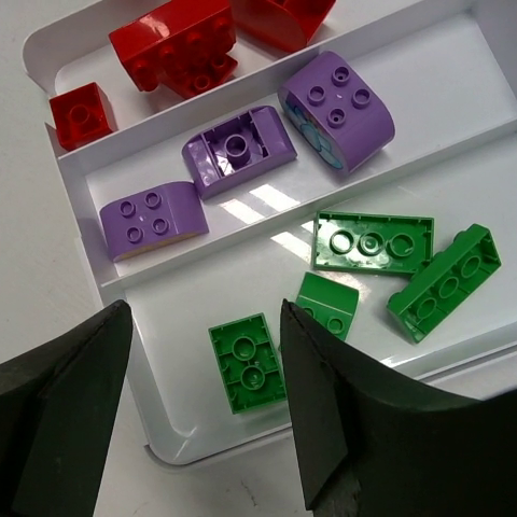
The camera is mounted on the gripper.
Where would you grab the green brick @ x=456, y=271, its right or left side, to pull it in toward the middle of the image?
left
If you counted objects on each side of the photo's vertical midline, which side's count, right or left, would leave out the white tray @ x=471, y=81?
left
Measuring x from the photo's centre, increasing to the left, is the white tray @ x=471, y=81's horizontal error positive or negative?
negative
